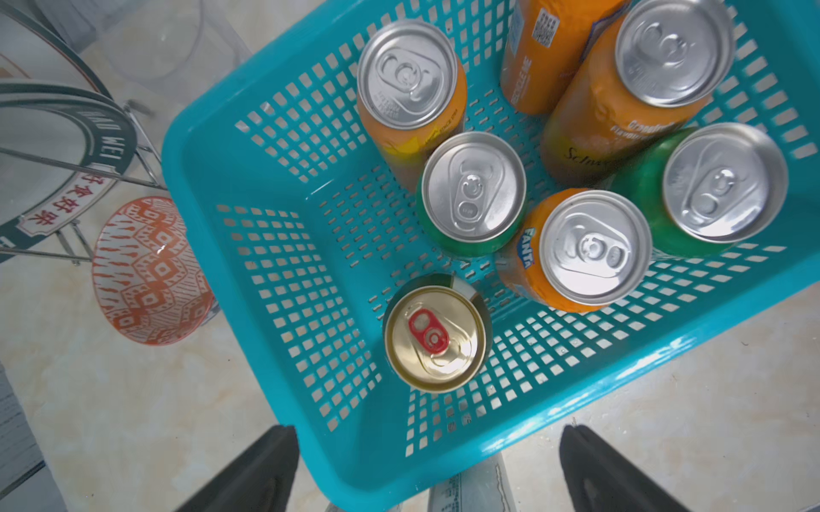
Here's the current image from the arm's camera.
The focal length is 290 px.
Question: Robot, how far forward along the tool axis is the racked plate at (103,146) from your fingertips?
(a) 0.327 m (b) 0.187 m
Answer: b

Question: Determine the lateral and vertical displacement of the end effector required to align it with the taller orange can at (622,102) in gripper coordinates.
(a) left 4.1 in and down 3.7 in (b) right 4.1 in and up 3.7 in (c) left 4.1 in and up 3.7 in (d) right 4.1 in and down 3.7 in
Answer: b

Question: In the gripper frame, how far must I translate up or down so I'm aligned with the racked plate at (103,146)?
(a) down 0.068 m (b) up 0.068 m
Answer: b

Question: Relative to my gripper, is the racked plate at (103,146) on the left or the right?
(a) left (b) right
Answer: a

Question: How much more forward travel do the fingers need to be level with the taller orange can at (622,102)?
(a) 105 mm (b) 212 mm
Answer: a

